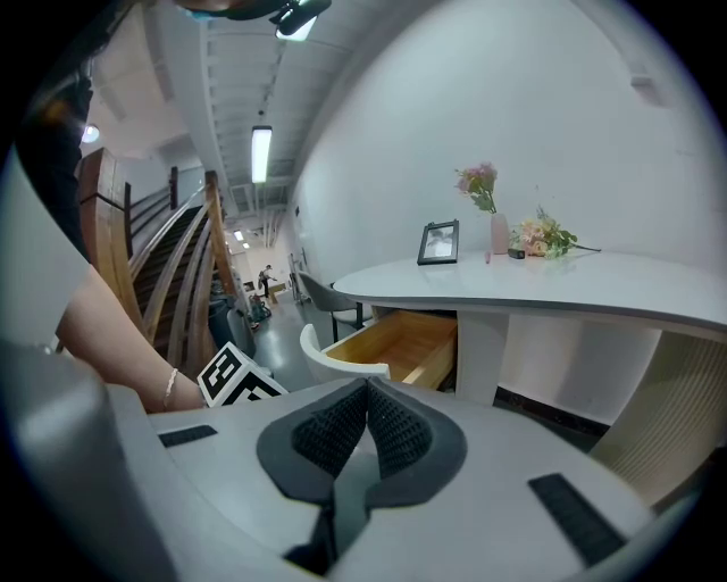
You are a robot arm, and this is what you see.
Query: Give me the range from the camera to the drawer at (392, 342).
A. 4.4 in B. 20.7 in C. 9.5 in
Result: B.
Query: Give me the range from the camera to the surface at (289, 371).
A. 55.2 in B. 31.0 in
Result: A.
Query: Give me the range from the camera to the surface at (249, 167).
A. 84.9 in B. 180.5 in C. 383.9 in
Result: A.
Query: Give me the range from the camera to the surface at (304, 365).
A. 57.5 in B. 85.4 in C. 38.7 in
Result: A.
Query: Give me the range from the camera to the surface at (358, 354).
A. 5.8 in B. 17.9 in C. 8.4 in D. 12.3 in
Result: B.
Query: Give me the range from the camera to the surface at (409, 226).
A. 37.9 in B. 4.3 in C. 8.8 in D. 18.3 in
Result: A.
